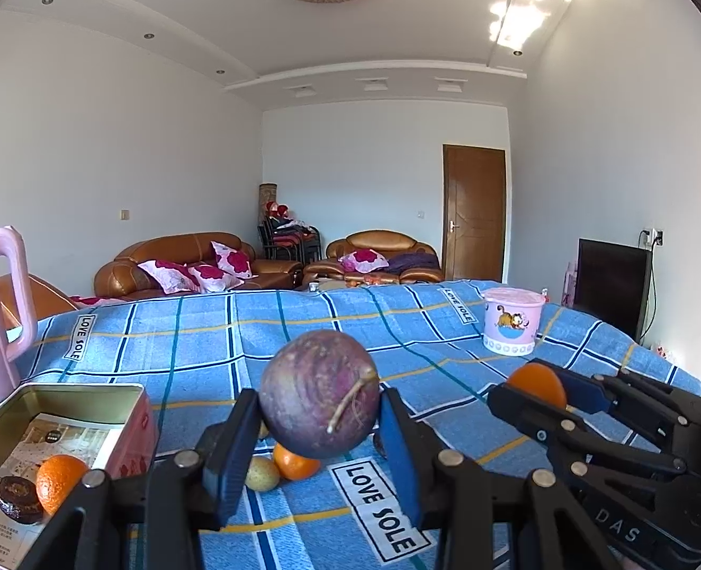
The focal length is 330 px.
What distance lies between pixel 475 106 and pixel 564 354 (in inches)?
182.23

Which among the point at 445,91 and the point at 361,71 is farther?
the point at 445,91

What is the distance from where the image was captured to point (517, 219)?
12.778ft

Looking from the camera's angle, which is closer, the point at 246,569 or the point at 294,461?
the point at 246,569

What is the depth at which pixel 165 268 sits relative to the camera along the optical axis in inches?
83.23

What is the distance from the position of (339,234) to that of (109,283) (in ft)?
10.23

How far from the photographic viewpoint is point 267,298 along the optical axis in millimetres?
493

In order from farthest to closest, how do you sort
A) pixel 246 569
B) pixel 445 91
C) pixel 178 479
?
1. pixel 445 91
2. pixel 246 569
3. pixel 178 479

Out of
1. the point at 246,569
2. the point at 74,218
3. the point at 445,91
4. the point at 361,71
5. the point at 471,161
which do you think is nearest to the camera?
the point at 246,569

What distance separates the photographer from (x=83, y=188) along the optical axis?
1.80m

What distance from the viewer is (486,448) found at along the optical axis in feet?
0.75

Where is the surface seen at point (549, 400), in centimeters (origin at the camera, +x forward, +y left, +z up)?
(13.7, -10.5, -5.6)

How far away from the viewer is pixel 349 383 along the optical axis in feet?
0.33

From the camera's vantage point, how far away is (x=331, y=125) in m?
4.32

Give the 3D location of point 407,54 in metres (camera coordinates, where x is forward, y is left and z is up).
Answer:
(2.963, -0.709, 2.629)

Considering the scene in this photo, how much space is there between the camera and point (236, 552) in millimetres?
126

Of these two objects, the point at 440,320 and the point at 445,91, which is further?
the point at 445,91

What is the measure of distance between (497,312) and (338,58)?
12.530 ft

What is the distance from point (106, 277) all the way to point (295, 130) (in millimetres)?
3504

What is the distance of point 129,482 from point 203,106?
411.1 centimetres

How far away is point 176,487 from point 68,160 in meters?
2.76

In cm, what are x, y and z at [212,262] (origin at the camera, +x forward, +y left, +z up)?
(293.0, 133.1, 23.6)

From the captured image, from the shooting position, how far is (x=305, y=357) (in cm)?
10.6
